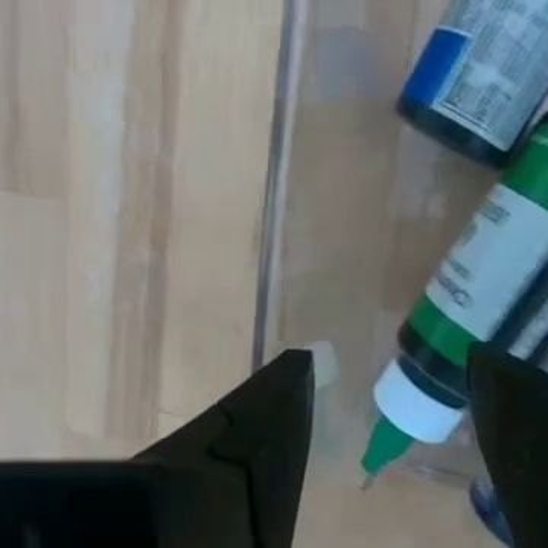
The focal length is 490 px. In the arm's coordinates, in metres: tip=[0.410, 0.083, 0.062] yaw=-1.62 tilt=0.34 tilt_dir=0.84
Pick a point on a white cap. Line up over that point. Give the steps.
White cap: pixel (417, 413)
Going straight down, the gripper lands at: (406, 334)
Error right in the picture ≈ 0.004 m
Error up in the picture ≈ -0.021 m
Picture right, in the arm's axes = (cos(yaw), sin(yaw)) = (cos(-1.62), sin(-1.62)) = (-0.049, -0.999)
Picture up, in the arm's axes = (-sin(yaw), cos(yaw)) = (0.999, -0.049)
Move = error right · picture right + error up · picture up = 0.004 · (-0.049, -0.999) + (-0.021) · (0.999, -0.049) = (-0.021, -0.003) m
New position = tip + move = (0.410, 0.083) + (-0.021, -0.003) = (0.389, 0.080) m
Length of the move = √((-0.021)² + (-0.003)²) = 0.021 m
Lined up before the move (within 0.02 m)? 0.021 ≥ 0.02, so no
